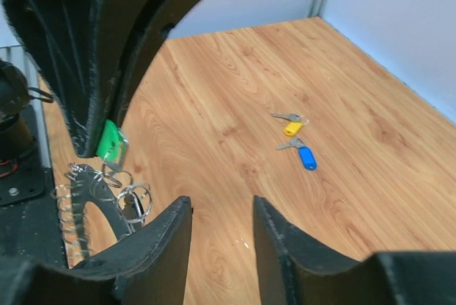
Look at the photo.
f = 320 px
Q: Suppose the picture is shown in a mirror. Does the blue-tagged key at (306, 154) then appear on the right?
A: no
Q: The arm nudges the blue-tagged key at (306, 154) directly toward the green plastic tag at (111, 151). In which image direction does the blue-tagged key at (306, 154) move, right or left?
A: left
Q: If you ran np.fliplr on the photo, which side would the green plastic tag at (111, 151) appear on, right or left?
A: right
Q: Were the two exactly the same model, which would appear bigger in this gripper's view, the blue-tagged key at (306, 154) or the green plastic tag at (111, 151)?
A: the green plastic tag
